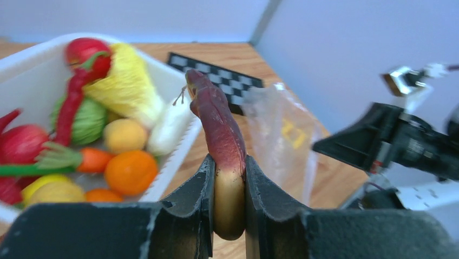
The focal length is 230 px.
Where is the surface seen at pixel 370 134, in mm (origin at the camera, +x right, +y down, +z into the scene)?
(198, 3, 335)

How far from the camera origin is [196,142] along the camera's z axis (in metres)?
0.57

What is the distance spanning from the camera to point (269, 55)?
3.363 ft

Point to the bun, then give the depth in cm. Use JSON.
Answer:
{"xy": [219, 124], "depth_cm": 13.1}

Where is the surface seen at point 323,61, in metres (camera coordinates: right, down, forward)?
(0.331, -0.260, 0.854)

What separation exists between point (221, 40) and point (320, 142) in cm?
72.2

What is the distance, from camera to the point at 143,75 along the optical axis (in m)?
0.42

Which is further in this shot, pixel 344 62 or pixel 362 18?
pixel 344 62

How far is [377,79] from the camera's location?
0.74 metres

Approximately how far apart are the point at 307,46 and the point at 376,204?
620 millimetres

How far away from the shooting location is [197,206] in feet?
0.23

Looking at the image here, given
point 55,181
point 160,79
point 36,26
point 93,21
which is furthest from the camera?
point 93,21

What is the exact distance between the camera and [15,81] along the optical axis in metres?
0.34

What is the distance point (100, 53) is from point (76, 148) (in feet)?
0.56

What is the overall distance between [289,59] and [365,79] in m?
0.31

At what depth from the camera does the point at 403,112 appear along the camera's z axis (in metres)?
0.32

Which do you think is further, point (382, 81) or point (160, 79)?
point (382, 81)

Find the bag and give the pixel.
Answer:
[282,140]

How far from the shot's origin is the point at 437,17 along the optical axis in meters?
0.60
